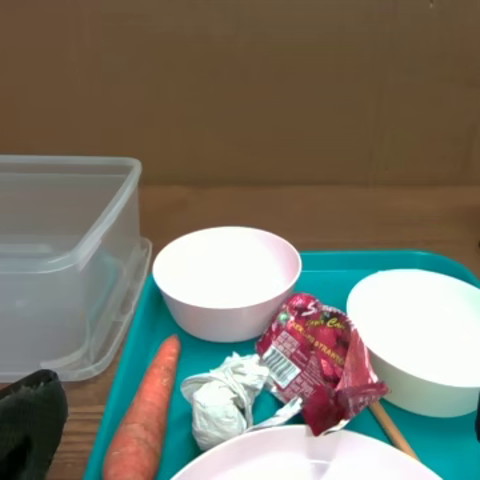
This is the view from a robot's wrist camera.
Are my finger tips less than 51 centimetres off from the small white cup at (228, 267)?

Yes

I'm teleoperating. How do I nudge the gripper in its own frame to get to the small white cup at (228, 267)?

4.1 centimetres to the left / 12.7 centimetres down / 28.0 centimetres forward

